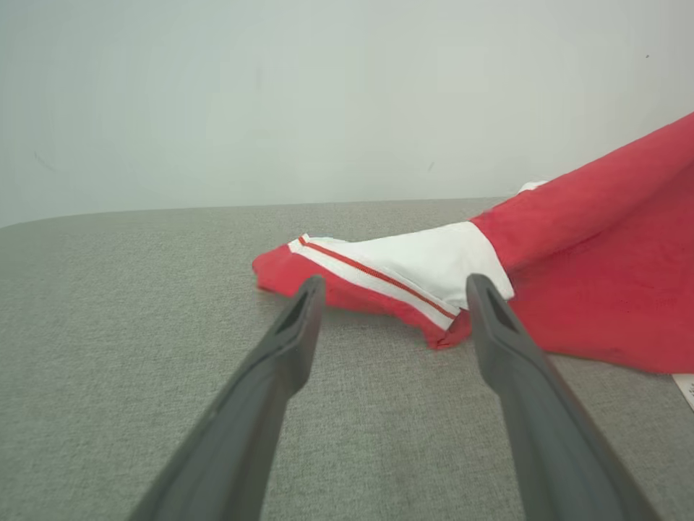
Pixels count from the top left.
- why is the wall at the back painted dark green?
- it isn't dark green, the wall at the back is a pale, whitish color.
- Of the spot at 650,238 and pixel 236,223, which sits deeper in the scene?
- Pixel 236,223
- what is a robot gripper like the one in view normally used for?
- grasping and moving things
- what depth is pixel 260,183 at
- Roughly 59.8 cm
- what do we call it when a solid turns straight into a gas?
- sublimation
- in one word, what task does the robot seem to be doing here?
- folding
